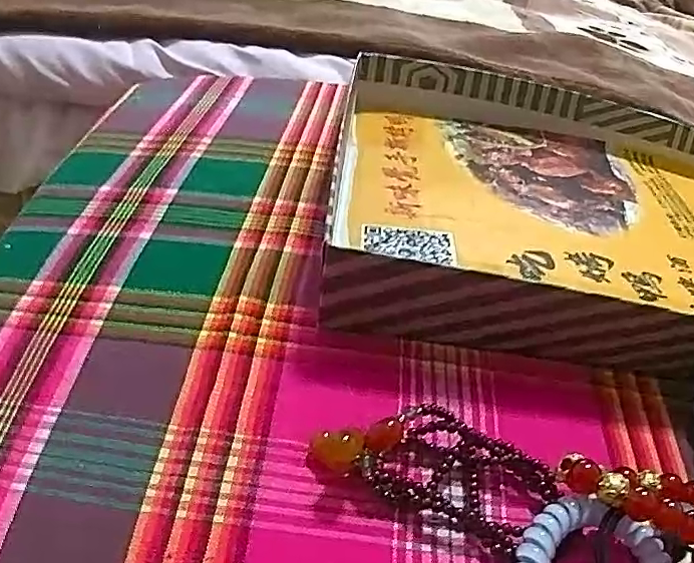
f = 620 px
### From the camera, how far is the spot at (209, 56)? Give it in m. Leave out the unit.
0.578

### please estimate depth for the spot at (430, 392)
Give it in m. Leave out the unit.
0.197

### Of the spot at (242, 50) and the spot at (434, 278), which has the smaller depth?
spot at (434, 278)

